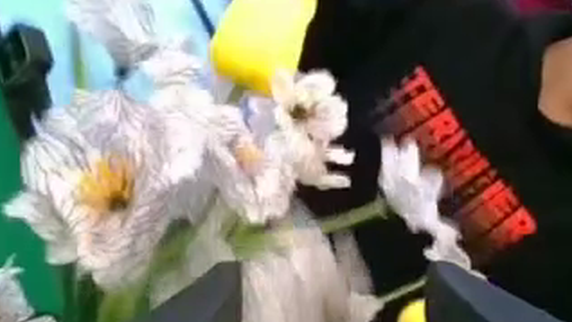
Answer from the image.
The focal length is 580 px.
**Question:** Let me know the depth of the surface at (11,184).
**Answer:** 48.9 cm.

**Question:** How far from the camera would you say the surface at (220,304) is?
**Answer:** 8.5 cm.

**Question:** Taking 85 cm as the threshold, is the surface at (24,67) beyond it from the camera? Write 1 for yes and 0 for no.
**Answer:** 0

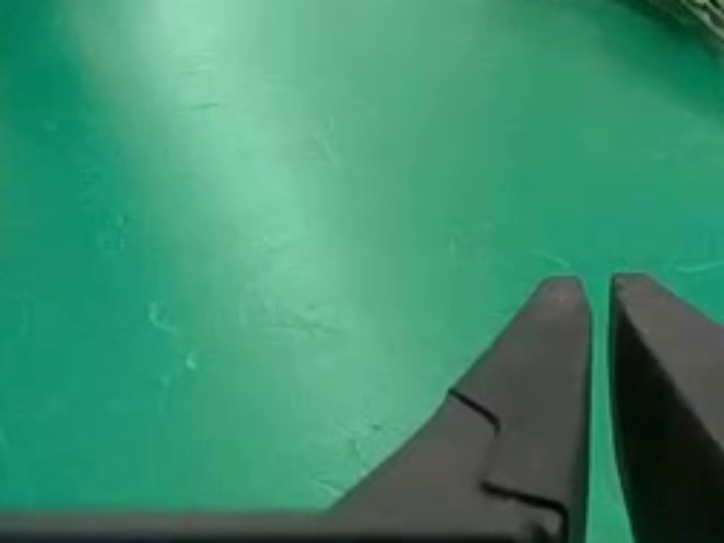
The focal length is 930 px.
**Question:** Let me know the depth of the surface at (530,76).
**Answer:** 35.9 cm.

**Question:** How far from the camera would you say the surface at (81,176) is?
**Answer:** 36.8 cm.

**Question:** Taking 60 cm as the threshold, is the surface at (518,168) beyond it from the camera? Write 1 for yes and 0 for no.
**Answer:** 0

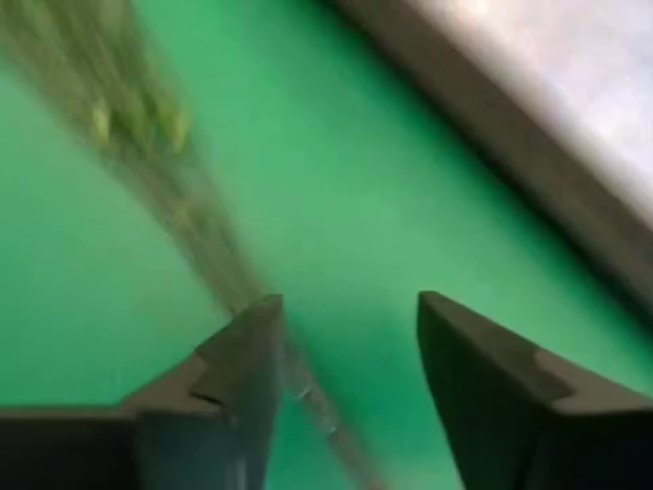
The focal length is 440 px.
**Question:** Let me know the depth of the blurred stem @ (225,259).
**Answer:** 12.9 cm.

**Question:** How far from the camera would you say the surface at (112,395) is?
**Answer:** 11.9 cm.

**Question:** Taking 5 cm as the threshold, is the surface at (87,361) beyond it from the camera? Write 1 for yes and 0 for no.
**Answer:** 1

